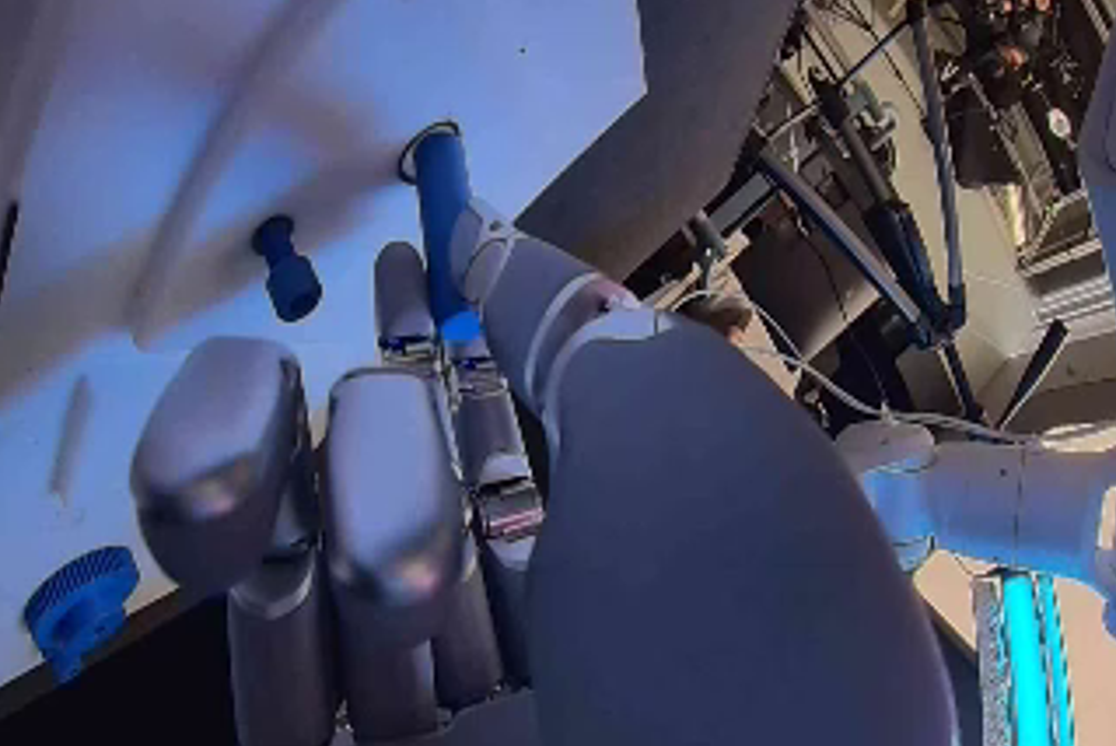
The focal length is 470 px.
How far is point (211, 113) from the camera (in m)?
0.072
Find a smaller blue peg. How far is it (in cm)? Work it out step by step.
Pixel: (285, 264)
Endpoints: (270, 217), (303, 317)
Span in the image = √((303 - 270)² + (317 - 217)²) = 105 px
Real span ≈ 2.4 cm
Distance from the camera = focal length · real span / span in the image = 470 · 2.4 / 105 = 10.7 cm
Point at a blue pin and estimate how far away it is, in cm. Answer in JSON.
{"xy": [442, 208], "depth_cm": 12.2}
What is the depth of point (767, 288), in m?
1.406
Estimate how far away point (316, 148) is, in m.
0.100
